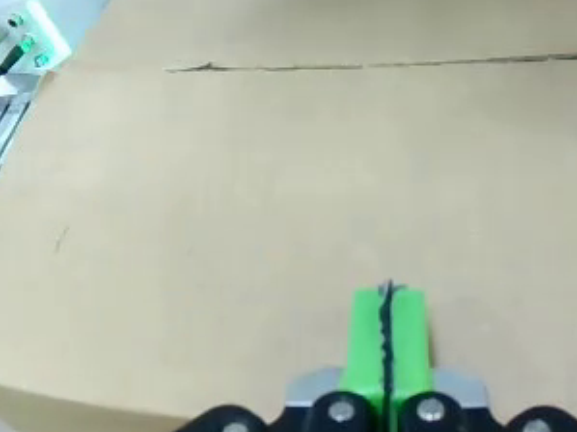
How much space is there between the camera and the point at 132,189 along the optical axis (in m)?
0.222

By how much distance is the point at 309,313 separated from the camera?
0.577ft

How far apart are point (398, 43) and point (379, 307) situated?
125mm

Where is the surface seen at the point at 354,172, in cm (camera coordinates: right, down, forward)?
(1.9, -1.3, 20.2)

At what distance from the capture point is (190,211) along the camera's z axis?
0.690ft

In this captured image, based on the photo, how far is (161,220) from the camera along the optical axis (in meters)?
0.210

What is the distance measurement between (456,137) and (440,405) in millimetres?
111

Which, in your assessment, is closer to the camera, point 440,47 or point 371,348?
point 371,348

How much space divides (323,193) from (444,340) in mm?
60

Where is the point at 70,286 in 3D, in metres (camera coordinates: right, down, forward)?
(-0.066, 0.022, 0.202)

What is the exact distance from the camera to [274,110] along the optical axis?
0.228 meters

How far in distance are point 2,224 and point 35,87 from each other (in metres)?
0.541

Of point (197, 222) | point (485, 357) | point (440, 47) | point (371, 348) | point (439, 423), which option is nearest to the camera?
point (439, 423)

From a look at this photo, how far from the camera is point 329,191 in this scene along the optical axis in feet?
0.656

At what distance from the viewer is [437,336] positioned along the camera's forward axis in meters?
0.161

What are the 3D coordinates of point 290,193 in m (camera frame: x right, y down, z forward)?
(0.001, -0.006, 0.204)

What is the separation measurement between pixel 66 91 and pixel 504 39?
171 millimetres

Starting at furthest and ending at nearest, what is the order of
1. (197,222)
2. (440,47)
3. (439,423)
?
(440,47) → (197,222) → (439,423)

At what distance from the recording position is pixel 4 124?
2.315ft

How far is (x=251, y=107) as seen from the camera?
9.14 inches

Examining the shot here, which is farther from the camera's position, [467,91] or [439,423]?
[467,91]

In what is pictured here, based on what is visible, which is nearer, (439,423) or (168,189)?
(439,423)

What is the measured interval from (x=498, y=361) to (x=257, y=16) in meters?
0.173
